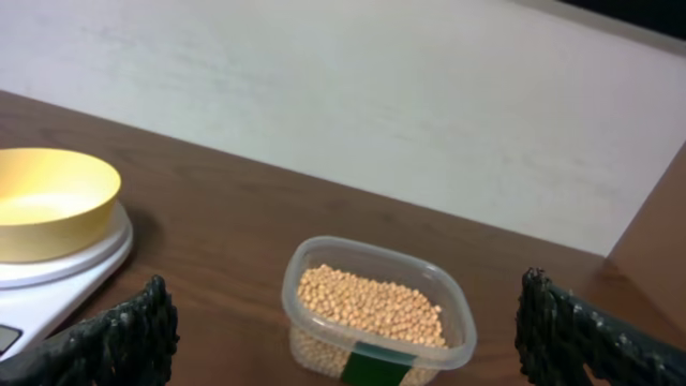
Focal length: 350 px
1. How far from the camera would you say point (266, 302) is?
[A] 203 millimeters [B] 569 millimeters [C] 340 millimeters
[C]
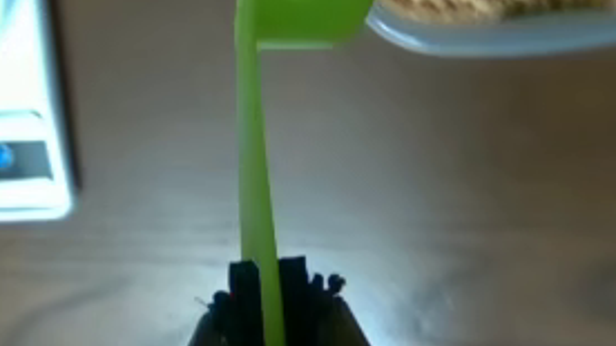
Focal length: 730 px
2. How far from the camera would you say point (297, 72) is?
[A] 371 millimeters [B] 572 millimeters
[A]
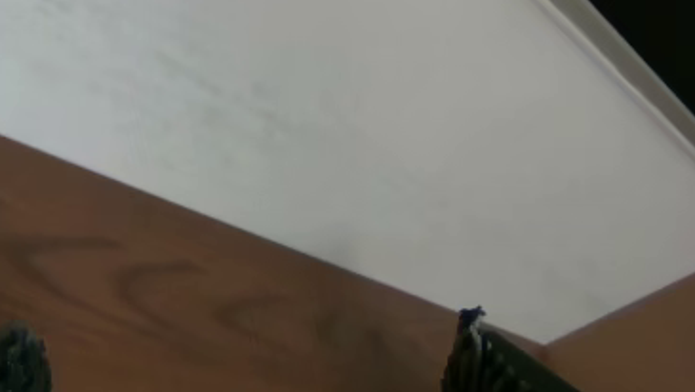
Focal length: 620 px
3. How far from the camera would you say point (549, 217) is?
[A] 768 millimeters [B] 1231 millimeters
[A]
